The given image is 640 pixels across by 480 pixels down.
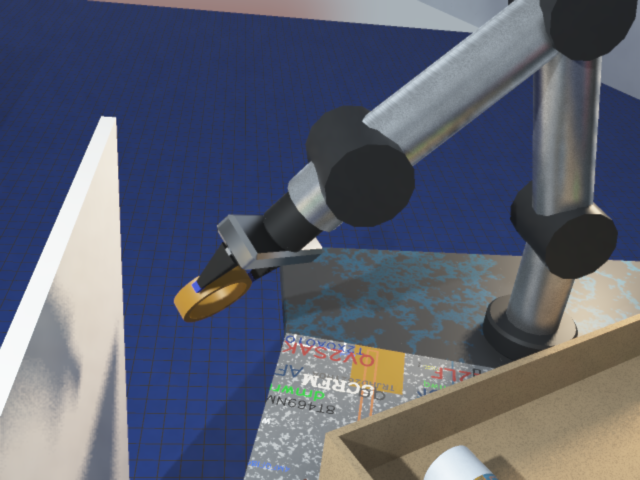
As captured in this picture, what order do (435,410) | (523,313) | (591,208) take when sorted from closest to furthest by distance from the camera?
(435,410) → (591,208) → (523,313)

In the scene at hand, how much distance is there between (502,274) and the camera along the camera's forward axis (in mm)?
1162

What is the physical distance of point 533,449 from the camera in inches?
33.00

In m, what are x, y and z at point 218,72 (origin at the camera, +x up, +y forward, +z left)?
(0.873, 3.887, 0.529)

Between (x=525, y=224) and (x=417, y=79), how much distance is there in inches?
10.59

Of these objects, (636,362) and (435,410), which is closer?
(435,410)

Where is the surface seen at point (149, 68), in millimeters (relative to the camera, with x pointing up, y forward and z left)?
(880, 3828, 875)

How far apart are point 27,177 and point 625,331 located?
90.22 inches

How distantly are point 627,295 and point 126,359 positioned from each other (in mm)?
1258

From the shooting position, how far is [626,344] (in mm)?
971

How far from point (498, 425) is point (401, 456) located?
13.3 centimetres

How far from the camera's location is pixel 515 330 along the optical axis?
97.9 centimetres

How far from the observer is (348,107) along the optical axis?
0.79m

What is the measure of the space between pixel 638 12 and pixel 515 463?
3.99 metres

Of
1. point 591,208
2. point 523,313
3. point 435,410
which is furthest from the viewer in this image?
point 523,313

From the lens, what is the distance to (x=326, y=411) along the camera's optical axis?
33.84 inches

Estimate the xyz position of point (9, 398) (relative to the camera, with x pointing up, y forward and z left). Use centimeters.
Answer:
(-12.2, 57.4, 23.9)

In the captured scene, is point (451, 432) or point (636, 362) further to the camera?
point (636, 362)

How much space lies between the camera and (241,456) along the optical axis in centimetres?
168.1

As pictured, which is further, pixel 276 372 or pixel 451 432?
pixel 276 372

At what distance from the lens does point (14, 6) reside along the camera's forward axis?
452.5 centimetres

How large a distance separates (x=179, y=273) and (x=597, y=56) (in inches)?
66.85

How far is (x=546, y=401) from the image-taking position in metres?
0.91
